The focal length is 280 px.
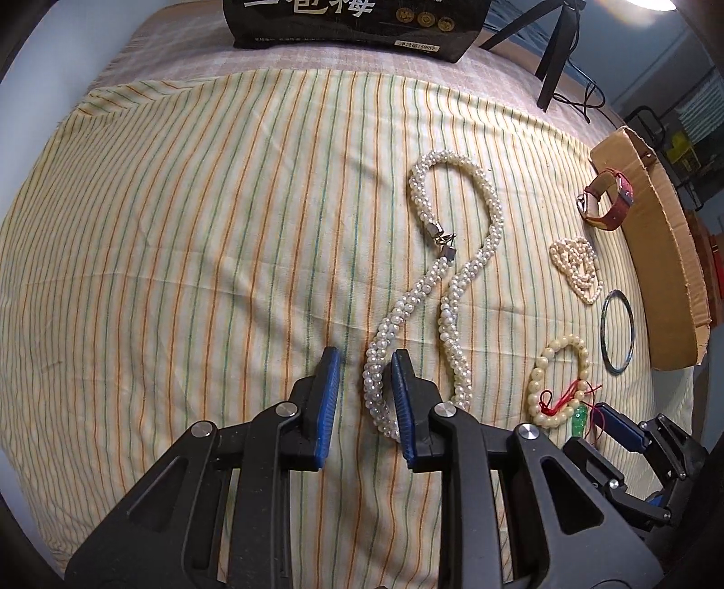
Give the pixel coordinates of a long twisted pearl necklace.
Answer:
[434, 275]

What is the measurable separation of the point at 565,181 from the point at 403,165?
163 mm

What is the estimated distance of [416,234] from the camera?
0.14m

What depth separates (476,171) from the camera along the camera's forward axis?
16.1 centimetres

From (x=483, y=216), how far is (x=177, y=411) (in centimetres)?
19.5

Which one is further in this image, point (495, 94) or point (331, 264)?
point (495, 94)

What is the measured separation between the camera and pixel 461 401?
123 millimetres

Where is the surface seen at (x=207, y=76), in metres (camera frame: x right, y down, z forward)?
(-0.125, -0.167, 0.149)

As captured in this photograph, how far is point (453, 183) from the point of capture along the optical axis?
156mm

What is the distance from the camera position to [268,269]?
12.2 cm

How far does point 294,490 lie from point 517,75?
45.2cm

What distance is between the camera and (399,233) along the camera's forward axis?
139 mm

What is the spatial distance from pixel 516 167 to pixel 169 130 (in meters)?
0.25

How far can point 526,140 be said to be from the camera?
187mm

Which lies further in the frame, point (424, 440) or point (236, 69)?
point (236, 69)

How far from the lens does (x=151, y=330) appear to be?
0.10 meters

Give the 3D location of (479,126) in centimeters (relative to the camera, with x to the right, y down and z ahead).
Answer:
(8.9, -12.3, 17.6)

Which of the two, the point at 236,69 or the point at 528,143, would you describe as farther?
the point at 528,143
